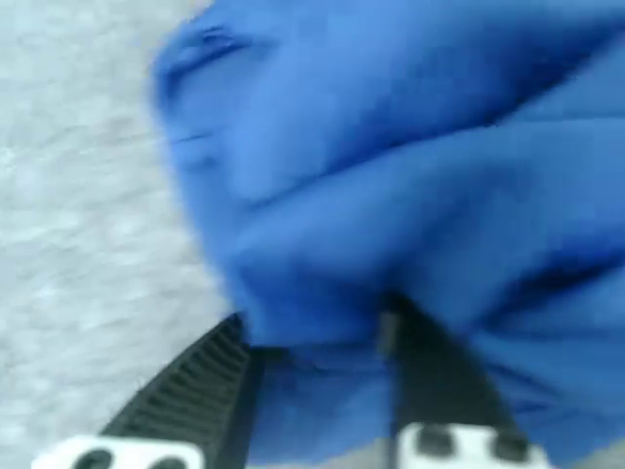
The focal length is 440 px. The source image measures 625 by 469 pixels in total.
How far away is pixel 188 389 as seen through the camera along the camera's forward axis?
0.306 ft

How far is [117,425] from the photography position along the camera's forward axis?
0.082 meters

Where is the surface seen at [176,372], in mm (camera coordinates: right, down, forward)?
(-28, 31, 98)

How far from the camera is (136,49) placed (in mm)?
128

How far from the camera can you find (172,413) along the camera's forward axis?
0.283ft

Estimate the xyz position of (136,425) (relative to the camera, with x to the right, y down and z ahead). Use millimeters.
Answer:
(-31, 36, 83)

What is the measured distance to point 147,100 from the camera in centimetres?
13.2

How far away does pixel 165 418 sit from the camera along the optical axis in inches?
3.37

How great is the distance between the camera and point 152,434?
8.2 centimetres

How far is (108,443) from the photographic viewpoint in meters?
0.073

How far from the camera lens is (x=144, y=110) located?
0.133 meters
